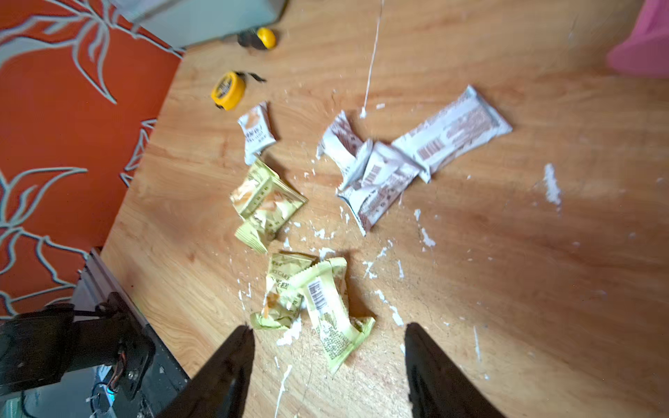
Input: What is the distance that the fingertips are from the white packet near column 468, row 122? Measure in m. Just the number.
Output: 0.19
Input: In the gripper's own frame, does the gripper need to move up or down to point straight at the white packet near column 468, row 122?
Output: up
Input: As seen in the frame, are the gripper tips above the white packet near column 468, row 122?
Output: no
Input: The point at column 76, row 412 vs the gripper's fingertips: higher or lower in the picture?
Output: lower
